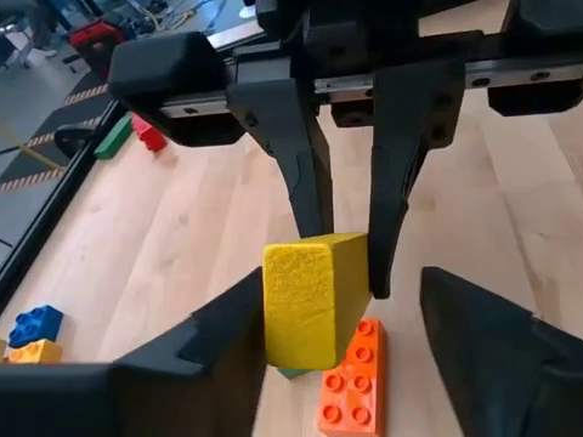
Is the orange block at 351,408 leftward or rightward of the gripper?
Hmm, right.
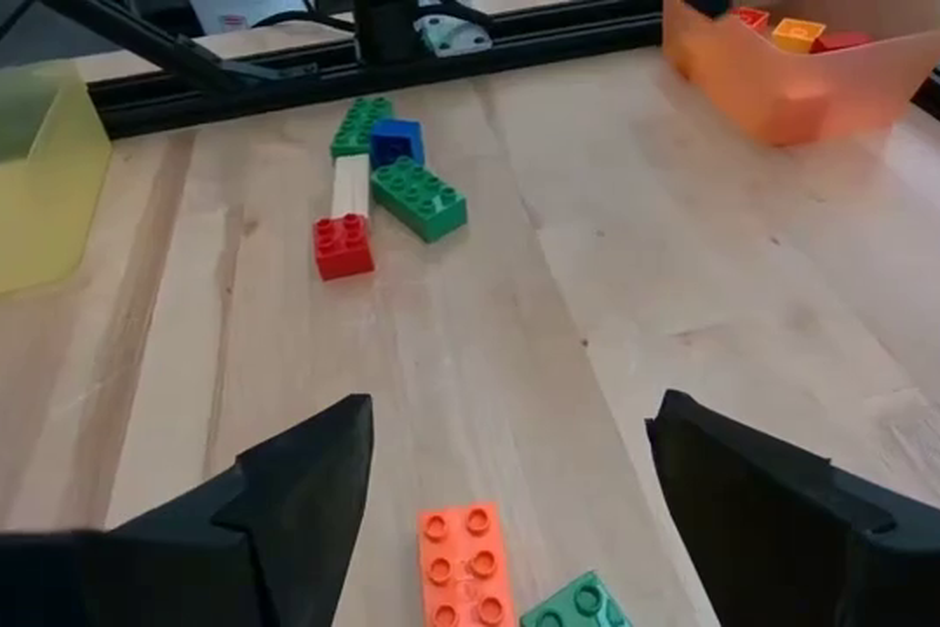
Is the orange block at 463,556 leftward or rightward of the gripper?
Hmm, left.
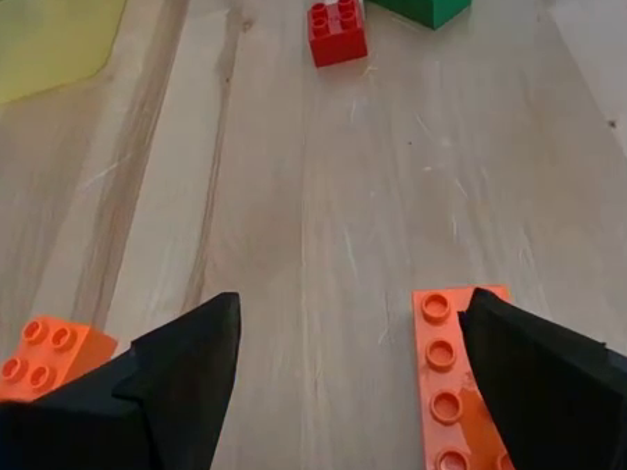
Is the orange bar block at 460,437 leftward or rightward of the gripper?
Hmm, right.
